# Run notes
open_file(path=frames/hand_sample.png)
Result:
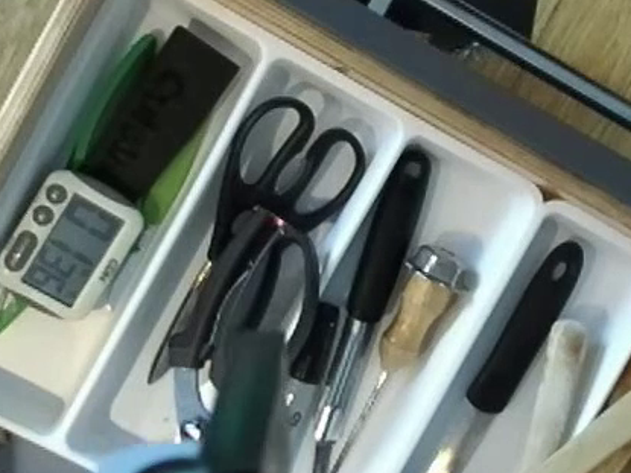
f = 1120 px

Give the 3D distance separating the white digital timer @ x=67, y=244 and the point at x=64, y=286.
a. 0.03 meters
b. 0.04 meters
a.
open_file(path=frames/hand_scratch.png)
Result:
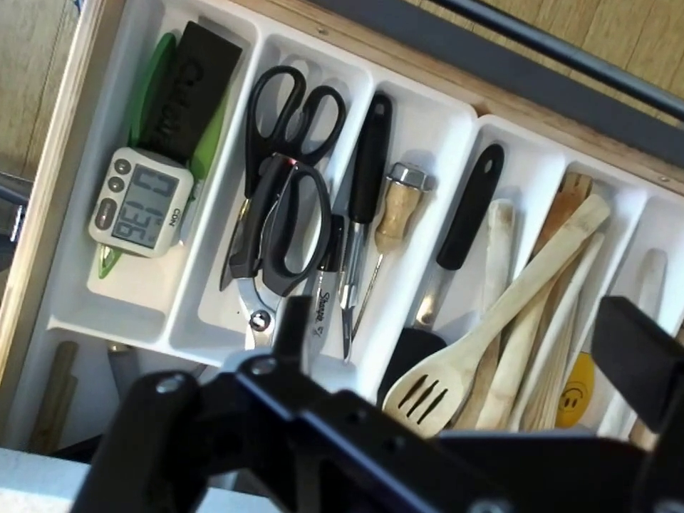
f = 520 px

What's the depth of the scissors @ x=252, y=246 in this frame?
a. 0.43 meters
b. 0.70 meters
a.
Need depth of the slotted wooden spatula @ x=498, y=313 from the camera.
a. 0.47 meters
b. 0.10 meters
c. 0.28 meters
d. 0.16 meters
a.
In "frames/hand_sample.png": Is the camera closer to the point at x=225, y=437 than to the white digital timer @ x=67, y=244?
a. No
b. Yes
b.
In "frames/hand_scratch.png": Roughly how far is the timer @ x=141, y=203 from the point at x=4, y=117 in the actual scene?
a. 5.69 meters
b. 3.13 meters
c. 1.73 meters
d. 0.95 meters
d.
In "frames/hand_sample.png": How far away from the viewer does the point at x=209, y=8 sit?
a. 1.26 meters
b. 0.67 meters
b.
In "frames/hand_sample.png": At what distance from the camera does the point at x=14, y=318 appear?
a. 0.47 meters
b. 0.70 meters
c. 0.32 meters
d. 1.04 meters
b.
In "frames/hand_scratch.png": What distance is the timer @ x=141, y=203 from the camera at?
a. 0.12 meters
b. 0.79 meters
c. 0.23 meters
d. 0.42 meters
d.
